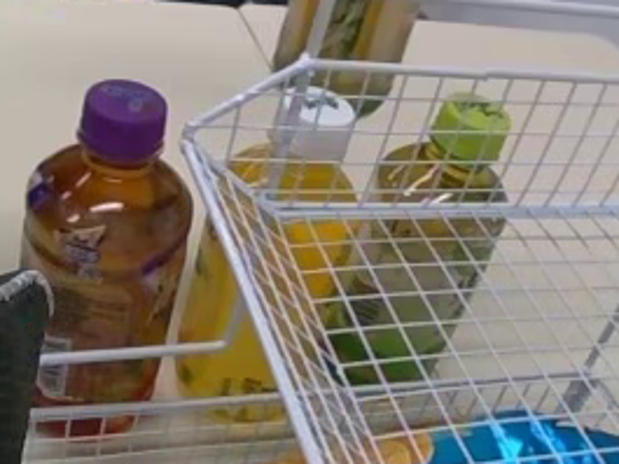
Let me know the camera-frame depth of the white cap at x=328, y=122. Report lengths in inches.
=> 13 in
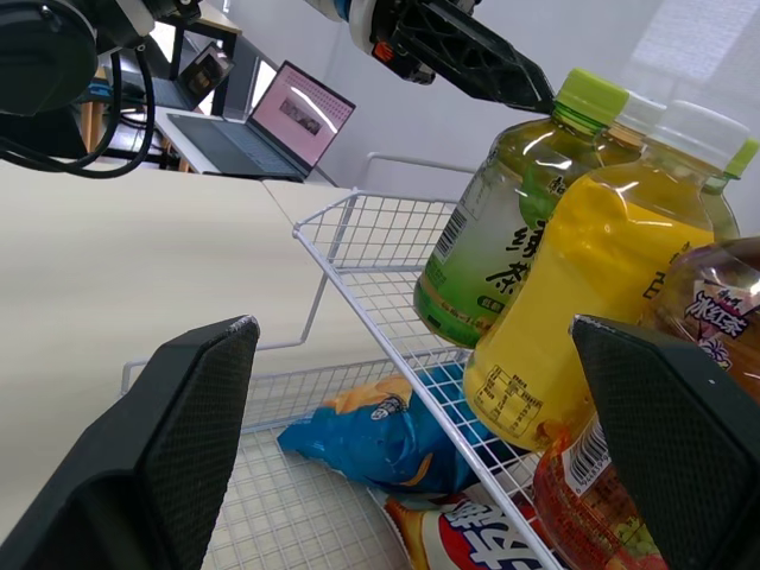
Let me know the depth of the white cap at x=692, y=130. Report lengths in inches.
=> 6 in
